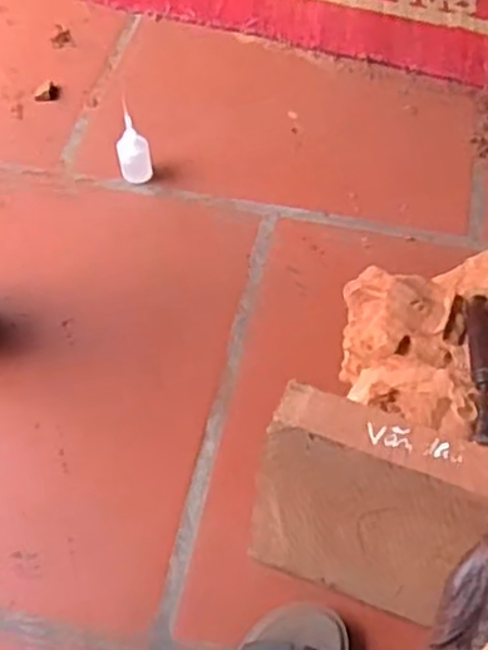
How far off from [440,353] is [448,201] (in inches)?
14.48

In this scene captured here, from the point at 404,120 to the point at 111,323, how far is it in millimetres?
484

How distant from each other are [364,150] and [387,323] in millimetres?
409

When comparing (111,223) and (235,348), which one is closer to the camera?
(235,348)

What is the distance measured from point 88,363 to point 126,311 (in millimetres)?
76

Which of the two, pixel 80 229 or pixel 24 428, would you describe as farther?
pixel 80 229

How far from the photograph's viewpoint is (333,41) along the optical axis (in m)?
1.18

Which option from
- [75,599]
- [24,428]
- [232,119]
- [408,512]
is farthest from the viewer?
[232,119]

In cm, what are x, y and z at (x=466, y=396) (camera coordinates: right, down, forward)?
(18.2, 5.8, 66.2)

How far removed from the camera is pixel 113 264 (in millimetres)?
961

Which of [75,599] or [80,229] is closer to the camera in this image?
[75,599]

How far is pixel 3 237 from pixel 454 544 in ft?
2.08

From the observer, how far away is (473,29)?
1203 millimetres

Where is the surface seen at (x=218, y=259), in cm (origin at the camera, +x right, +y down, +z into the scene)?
(-2.8, -7.5, 95.7)

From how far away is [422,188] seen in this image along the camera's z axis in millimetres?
1026

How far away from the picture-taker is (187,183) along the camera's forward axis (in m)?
1.03

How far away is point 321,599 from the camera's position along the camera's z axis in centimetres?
72.8

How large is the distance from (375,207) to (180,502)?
0.44 metres

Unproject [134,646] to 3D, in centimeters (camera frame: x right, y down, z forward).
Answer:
(-9.2, 27.5, 71.6)

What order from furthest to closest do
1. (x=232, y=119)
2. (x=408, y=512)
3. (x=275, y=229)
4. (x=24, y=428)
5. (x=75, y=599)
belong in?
(x=232, y=119) → (x=275, y=229) → (x=24, y=428) → (x=75, y=599) → (x=408, y=512)

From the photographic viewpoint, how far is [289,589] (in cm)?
73.5

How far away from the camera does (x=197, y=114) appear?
1092 mm

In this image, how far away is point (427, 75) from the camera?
1.14 metres
